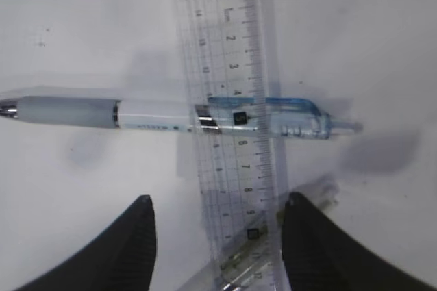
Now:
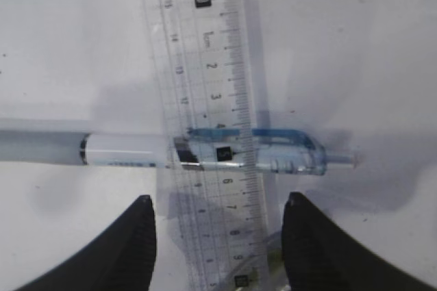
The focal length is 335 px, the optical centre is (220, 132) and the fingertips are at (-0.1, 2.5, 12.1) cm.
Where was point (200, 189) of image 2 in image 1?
[217, 150]
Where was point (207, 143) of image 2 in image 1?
[224, 109]
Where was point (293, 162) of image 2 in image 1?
[301, 127]
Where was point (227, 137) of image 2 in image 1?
[243, 104]
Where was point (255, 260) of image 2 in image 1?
[265, 215]
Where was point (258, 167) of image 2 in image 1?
[270, 131]
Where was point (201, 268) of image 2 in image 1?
[218, 222]
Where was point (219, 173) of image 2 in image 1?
[235, 136]
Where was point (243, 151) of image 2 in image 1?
[257, 116]
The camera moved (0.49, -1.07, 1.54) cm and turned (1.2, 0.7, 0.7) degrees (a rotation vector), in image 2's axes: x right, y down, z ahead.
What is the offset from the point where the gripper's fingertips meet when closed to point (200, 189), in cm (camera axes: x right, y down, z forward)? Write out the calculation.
In image 1: (217, 150)
Lens distortion: small
Corrected for the turn = (217, 150) rotated by (-1.2, -0.7, -0.7) degrees = (213, 157)
Parallax in y = 157 − 189 = -32 px
Pixels from centre = 157 − 132 = 25 px
Depth = (focal length × move down − pixels from centre × move ahead) ÷ parallax = (335 × (-1.07) − 25 × 1.54) ÷ (-32) = (-358.45 − 38.5) ÷ (-32) = -396.95 ÷ (-32) = 12.4 cm
Right of the camera = (x − centre x) × depth ÷ focal length = (200 − 220) × 12.4 ÷ 335 = -0.7 cm
Down from the camera = (y − centre y) × depth ÷ focal length = (189 − 132) × 12.4 ÷ 335 = 2.1 cm
From the fingertips = (right, down, depth) − fingertips = (-0.7, 2.1, 12.4) − (-0.1, 2.5, 12.1) = (-0.6, -0.4, 0.3) cm
Would the fingertips close on that exact spot? yes
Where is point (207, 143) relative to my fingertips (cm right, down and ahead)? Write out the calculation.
In image 1: (224, 109)
Lens distortion: small
Corrected for the turn = (224, 109) rotated by (-1.2, -0.7, -0.7) degrees = (220, 116)
Parallax in y = 116 − 143 = -27 px
Pixels from centre = 116 − 132 = -16 px
Depth = (focal length × move down − pixels from centre × move ahead) ÷ parallax = (335 × (-1.07) − (-16) × 1.54) ÷ (-27) = (-358.45 − (-24.64)) ÷ (-27) = -333.81 ÷ (-27) = 12.4 cm
Right of the camera = (x − centre x) × depth ÷ focal length = (207 − 220) × 12.4 ÷ 335 = -0.5 cm
Down from the camera = (y − centre y) × depth ÷ focal length = (143 − 132) × 12.4 ÷ 335 = 0.4 cm
From the fingertips = (right, down, depth) − fingertips = (-0.5, 0.4, 12.4) − (-0.1, 2.5, 12.1) = (-0.4, -2.1, 0.3) cm
Would the fingertips close on that exact spot? no
